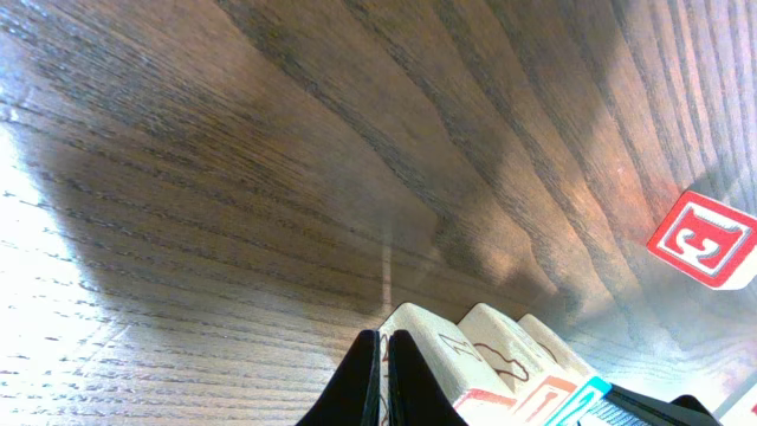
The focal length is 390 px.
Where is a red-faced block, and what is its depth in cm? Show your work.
Position in the image: (704, 241)
Opposite edges: (692, 277), (730, 206)
Size in the image = √((730 − 692)² + (277 − 206)²) = 81 px
Actual size ≈ 3.0 cm
Depth = focal length × actual size / size in the image = 390 × 3.0 / 81 = 14.4 cm
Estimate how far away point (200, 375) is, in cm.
8.8
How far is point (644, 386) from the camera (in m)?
0.31
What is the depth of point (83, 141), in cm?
5.5
